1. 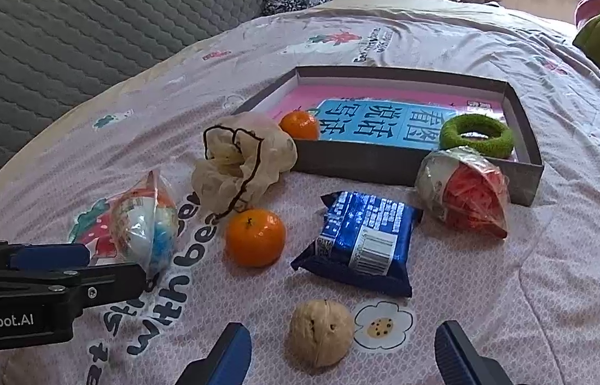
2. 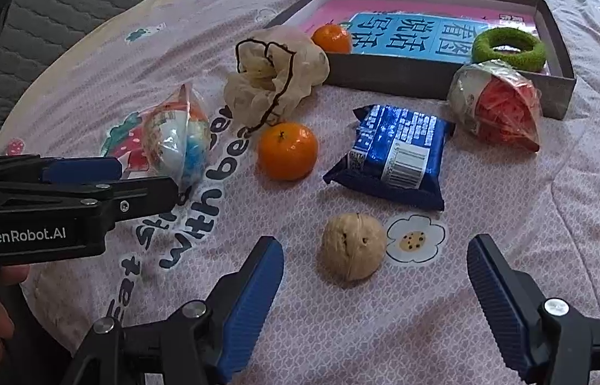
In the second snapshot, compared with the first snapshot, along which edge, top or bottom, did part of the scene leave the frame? Top.
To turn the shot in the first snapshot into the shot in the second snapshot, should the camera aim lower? Yes.
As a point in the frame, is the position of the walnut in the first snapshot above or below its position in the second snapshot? Below.
